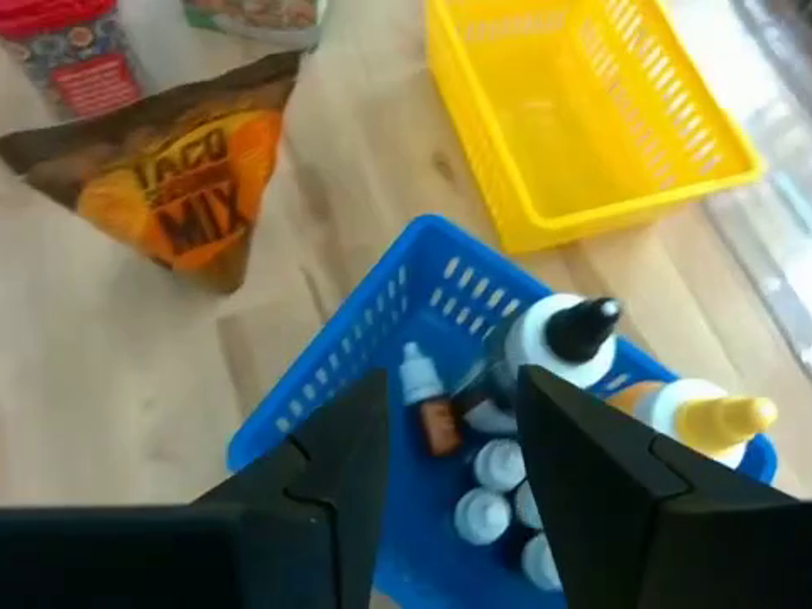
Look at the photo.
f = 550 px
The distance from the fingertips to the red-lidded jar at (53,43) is 20.3 centimetres.
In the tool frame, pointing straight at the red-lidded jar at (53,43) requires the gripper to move up.
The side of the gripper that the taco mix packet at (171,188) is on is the left.
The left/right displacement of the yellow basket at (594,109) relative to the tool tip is 9.0 centimetres right.
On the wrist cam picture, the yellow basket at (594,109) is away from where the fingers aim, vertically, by 4.9 centimetres up.
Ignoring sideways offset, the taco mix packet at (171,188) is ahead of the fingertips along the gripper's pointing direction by 9.5 centimetres.
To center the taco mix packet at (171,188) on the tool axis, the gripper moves 9.3 centimetres left and 2.6 centimetres up.
